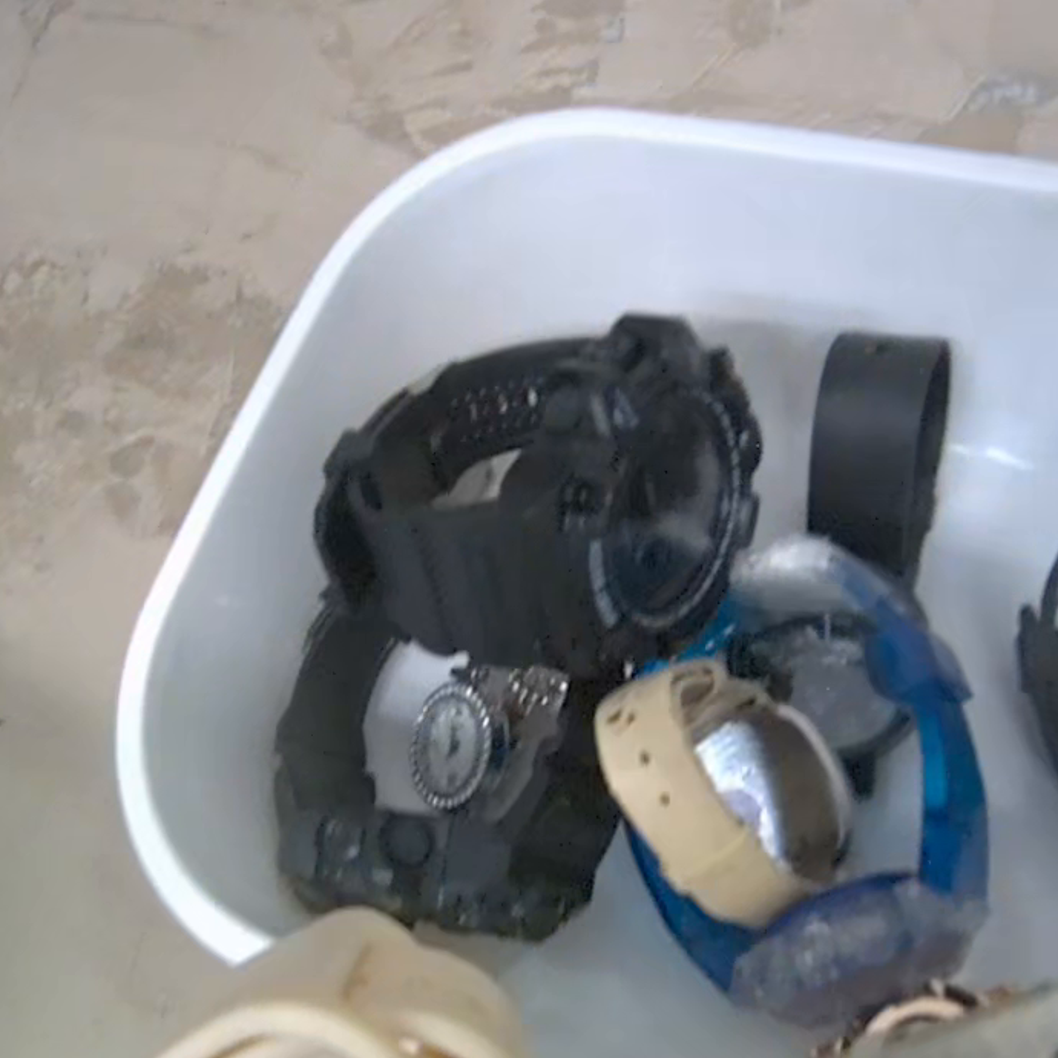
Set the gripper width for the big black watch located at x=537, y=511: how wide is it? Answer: about 8.0 centimetres
